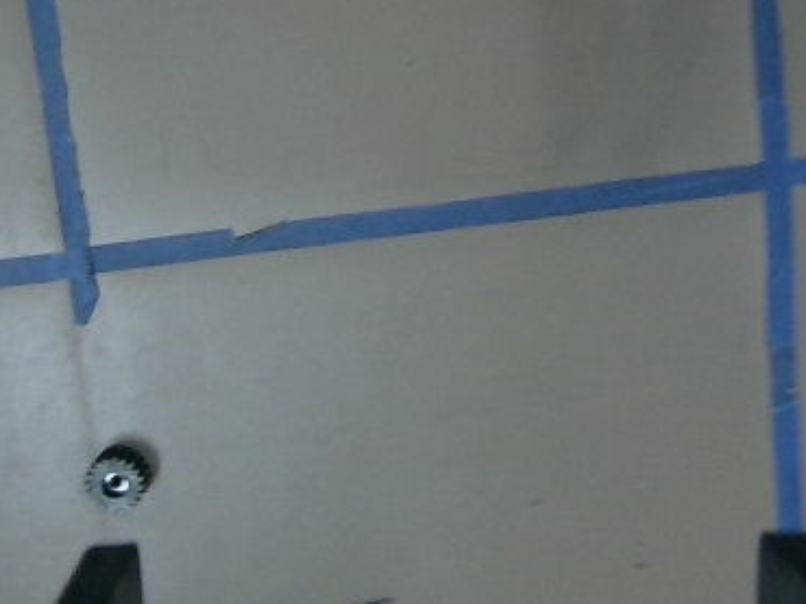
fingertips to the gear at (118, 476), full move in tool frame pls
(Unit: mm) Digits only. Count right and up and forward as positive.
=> (-103, -67, 200)
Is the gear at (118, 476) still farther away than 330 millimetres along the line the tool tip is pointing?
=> nope
